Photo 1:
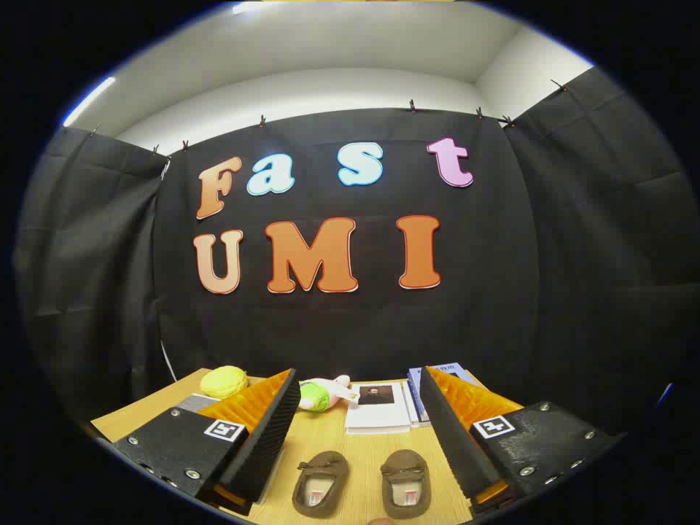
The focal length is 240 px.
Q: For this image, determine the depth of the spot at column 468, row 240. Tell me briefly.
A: Maybe 83.6 cm.
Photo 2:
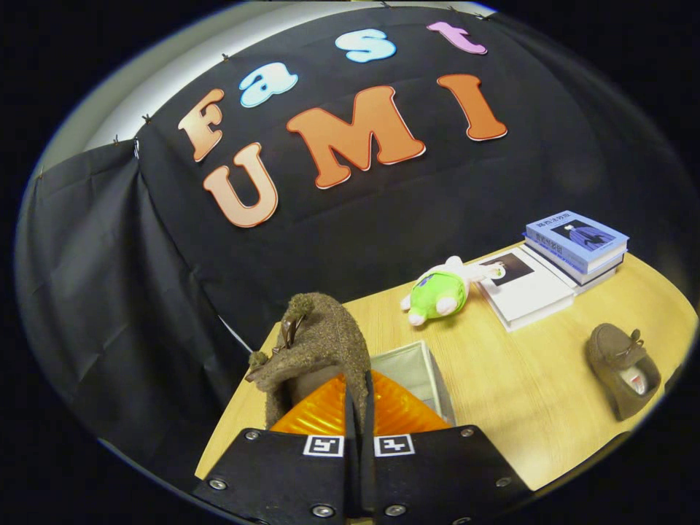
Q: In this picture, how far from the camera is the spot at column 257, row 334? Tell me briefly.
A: Approximately 98.9 cm.
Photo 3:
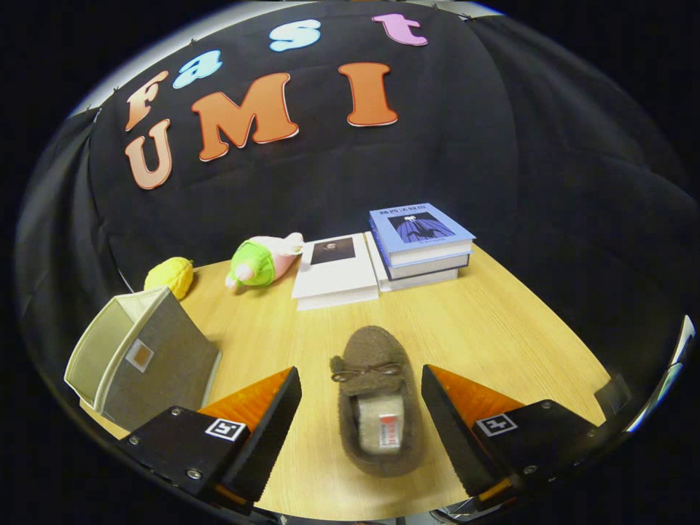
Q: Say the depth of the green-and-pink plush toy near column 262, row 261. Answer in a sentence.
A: It's 49.1 cm away.
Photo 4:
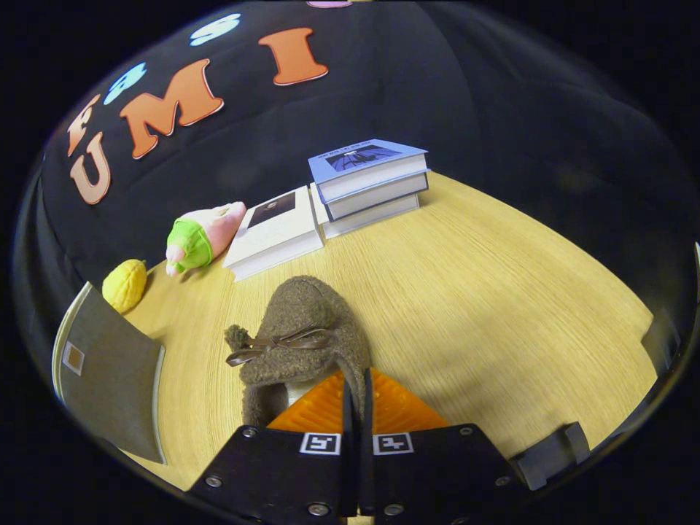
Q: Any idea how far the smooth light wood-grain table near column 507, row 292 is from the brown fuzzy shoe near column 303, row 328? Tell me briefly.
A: Just about 19.1 cm.
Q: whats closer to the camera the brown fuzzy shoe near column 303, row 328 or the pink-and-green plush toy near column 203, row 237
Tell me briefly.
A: the brown fuzzy shoe
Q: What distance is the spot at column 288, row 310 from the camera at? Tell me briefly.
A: 16.7 cm or so.
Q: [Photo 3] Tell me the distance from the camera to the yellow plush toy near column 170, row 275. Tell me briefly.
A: 52.4 cm or so.
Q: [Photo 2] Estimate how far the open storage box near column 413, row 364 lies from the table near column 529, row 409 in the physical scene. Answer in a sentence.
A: They're about 21.0 cm apart.
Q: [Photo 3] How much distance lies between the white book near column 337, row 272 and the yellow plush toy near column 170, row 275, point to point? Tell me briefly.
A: Roughly 47.6 cm in a straight line.
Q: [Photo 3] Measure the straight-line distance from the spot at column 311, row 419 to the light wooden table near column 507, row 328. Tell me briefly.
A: Best guess: 31.6 cm.
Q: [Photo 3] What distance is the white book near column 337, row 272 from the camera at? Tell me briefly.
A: Looks like 48.0 cm.
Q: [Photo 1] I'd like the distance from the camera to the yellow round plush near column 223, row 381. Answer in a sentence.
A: The camera is 57.9 cm from the yellow round plush near column 223, row 381.
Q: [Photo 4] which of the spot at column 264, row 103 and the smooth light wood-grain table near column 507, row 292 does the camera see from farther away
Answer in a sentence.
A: The spot at column 264, row 103 lies farther out.
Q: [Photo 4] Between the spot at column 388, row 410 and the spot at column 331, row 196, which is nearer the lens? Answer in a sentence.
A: It's the spot at column 388, row 410.
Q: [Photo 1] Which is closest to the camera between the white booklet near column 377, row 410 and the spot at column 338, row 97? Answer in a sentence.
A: The nearer one is the white booklet near column 377, row 410.
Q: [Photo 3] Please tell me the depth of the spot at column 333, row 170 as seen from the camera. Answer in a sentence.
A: I'd estimate 70.3 cm.
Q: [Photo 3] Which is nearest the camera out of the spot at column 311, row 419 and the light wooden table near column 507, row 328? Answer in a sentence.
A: Pretty sure it's the spot at column 311, row 419.
